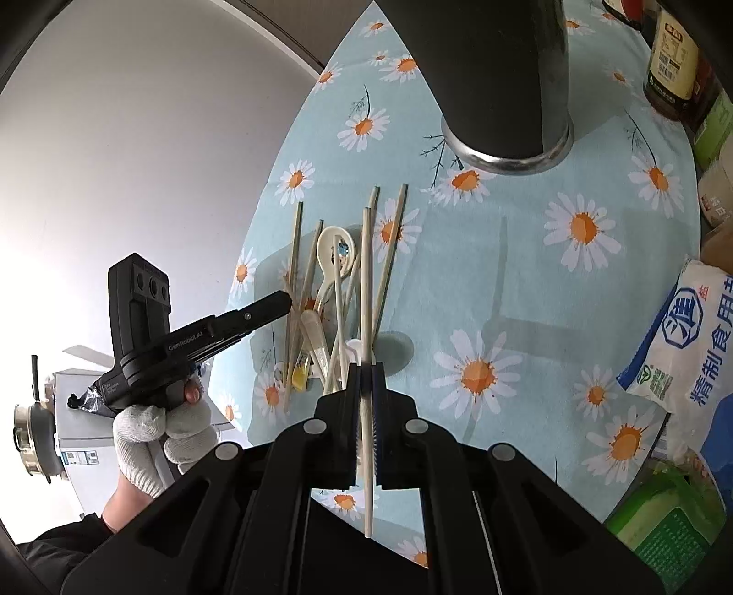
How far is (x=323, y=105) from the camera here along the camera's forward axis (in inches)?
11.67

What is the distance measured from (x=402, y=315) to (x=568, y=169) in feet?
0.591

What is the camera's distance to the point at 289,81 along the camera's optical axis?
1216mm

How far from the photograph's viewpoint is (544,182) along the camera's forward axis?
166 millimetres

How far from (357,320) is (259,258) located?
155mm

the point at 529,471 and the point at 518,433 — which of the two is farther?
the point at 518,433

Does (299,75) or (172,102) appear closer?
(172,102)

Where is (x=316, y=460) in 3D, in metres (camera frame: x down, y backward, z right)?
(0.044, -0.070, -0.013)

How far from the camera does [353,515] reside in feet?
0.710

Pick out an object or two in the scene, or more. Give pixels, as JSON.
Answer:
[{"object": "plain pale wall", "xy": [137, 137]}, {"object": "metal pot", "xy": [32, 434]}]

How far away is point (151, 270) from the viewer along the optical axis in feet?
0.660

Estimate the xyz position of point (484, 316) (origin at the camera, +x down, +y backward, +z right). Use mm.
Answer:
(9, -185, 85)

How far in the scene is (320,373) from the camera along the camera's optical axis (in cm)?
23.8

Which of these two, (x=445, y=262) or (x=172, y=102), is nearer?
(x=445, y=262)

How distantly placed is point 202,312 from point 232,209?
0.589 meters

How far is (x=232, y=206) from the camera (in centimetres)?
131.9

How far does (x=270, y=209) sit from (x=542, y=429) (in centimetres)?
35.2

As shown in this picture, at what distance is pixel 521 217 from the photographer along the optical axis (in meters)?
0.175
